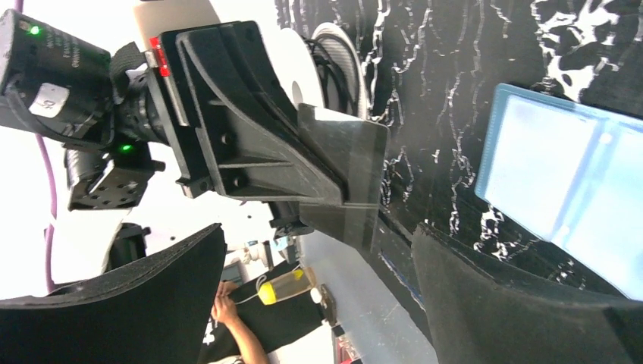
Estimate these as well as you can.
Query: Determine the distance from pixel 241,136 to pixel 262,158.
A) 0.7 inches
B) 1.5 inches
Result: A) 0.7 inches
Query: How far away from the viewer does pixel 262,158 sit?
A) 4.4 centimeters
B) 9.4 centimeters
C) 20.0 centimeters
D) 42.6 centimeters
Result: C) 20.0 centimeters
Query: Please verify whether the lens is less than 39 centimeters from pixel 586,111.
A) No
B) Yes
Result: B) Yes
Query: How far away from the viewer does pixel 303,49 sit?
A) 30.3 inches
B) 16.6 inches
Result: B) 16.6 inches
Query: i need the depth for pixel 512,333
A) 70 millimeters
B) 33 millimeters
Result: A) 70 millimeters
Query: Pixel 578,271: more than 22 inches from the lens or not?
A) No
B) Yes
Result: A) No
